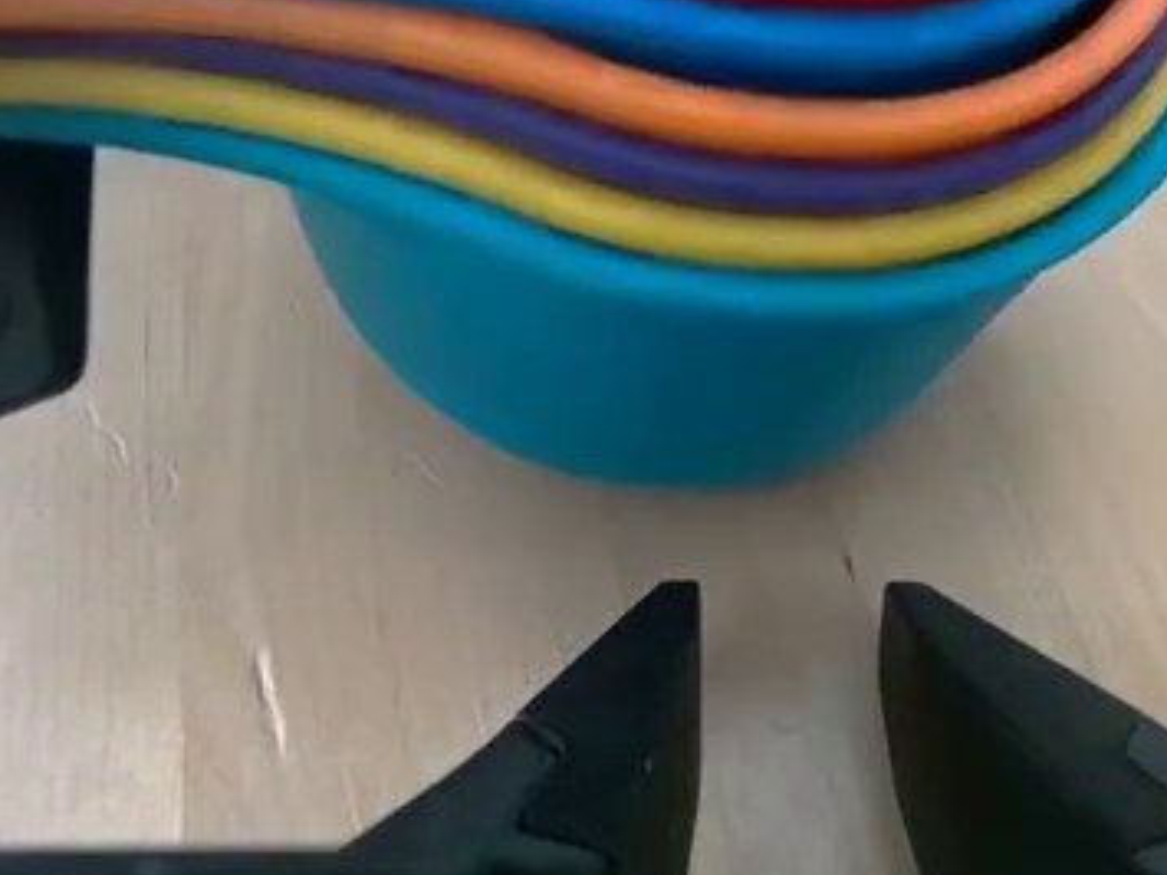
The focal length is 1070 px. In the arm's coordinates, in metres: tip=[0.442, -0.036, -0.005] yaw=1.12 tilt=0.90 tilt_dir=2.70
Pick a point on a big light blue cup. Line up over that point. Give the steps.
Big light blue cup: pixel (639, 333)
Spot straight below the gripper: (800, 664)
Error right in the image ≈ -0.015 m
Error up in the image ≈ 0.010 m
Image right, in the arm's axes = (cos(yaw), sin(yaw)) = (cos(1.12), sin(1.12)) = (0.436, 0.900)
Image up, in the arm's axes = (-sin(yaw), cos(yaw)) = (-0.900, 0.436)
Move = error right · image right + error up · image up = -0.015 · (0.436, 0.900) + 0.010 · (-0.900, 0.436) = (-0.016, -0.009) m
New position = tip + move = (0.442, -0.036) + (-0.016, -0.009) = (0.426, -0.045) m
Distance to move = √((-0.016)² + (-0.009)²) = 0.018 m
Lined up already (within 0.02 m)? 0.018 < 0.02, so yes
